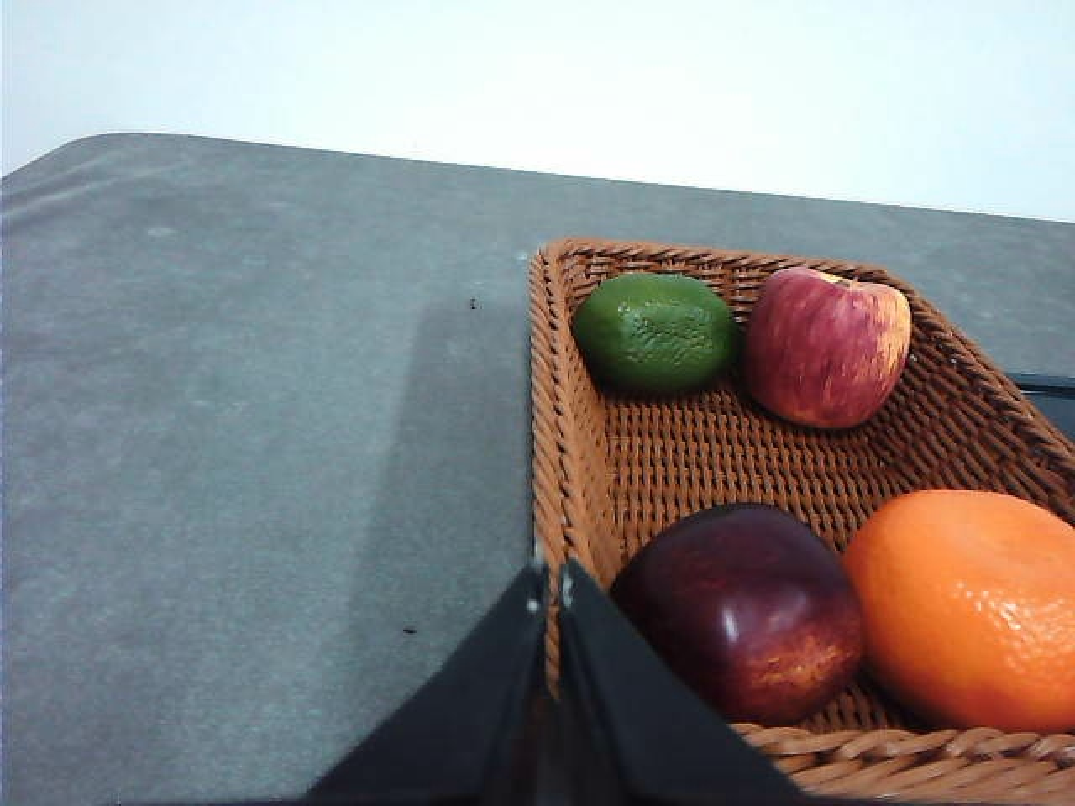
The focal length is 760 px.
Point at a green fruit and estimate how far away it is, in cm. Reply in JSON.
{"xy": [657, 331], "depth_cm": 34.4}
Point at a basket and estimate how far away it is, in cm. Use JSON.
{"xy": [550, 388], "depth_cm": 27.1}
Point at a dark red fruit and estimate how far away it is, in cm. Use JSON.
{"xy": [739, 607], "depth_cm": 19.1}
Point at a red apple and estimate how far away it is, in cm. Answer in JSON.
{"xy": [825, 345], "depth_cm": 32.8}
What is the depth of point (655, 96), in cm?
67.9
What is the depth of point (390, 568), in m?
0.28
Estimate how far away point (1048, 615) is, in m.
0.20
